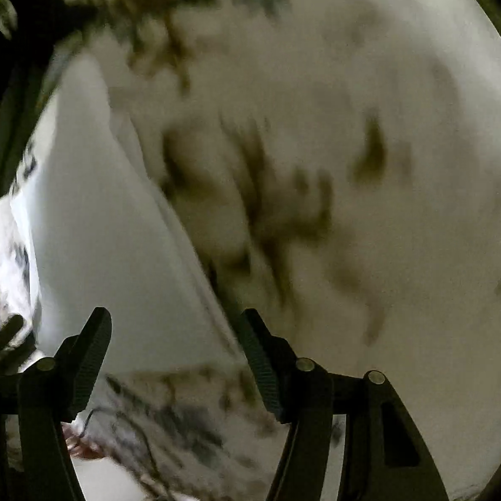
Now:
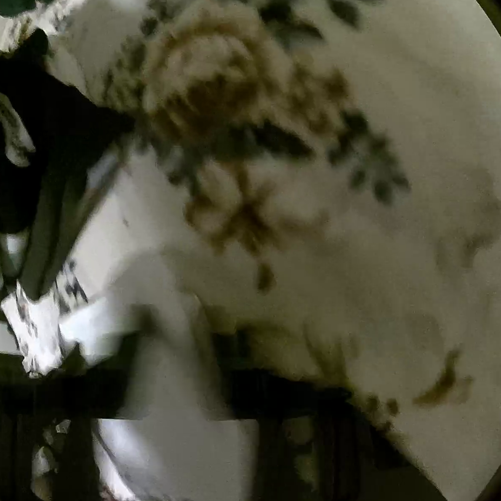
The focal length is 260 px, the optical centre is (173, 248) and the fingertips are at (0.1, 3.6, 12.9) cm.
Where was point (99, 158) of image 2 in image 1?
[65, 38]
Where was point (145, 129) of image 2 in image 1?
[104, 13]
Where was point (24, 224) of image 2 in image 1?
out of view
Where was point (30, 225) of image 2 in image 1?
out of view
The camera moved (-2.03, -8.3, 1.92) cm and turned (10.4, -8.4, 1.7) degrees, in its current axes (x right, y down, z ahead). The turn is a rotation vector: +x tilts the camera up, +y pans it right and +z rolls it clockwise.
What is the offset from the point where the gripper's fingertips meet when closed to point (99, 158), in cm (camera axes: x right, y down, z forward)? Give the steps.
In image 1: (65, 38)
Lens distortion: too large to triangulate
Estimated depth ≈ 19.9 cm
Right of the camera ≈ -6.1 cm
Down from the camera ≈ -7.4 cm
From the fingertips = (right, down, depth) - fingertips = (-6.1, -7.4, 19.9) - (0.1, 3.6, 12.9) = (-6.2, -11.0, 7.0) cm
Would closing now pinch that exact spot? no
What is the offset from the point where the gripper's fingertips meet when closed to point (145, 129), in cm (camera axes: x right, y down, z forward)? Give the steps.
In image 1: (104, 13)
Lens distortion: too large to triangulate
Estimated depth ≈ 16.8 cm
Right of the camera ≈ -2.0 cm
Down from the camera ≈ -8.3 cm
From the fingertips = (right, down, depth) - fingertips = (-2.0, -8.3, 16.8) - (0.1, 3.6, 12.9) = (-2.1, -11.9, 3.9) cm
Would closing now pinch that exact spot? no
